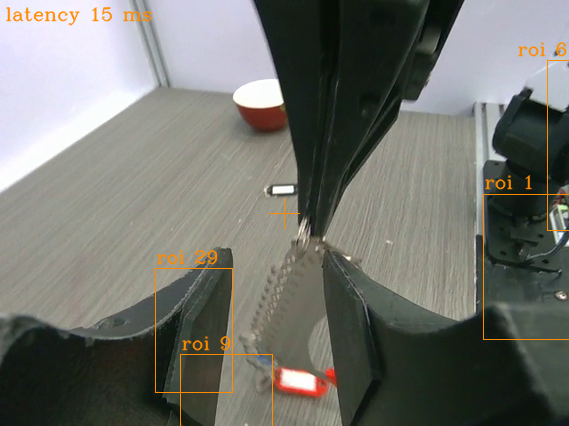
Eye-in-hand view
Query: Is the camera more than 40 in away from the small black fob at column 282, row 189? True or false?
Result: false
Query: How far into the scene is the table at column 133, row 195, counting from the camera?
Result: around 20.7 in
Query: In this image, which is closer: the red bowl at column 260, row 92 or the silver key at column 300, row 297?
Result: the silver key
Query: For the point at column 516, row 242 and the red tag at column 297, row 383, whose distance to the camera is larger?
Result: the point at column 516, row 242
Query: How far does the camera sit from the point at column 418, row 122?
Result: around 24.7 in
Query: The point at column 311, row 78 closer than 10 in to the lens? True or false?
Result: true
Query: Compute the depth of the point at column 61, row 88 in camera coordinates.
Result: around 25.7 in
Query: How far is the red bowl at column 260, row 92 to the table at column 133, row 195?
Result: around 11.9 in
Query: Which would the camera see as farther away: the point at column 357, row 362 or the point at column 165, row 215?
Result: the point at column 165, row 215
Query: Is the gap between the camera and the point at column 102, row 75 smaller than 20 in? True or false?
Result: false
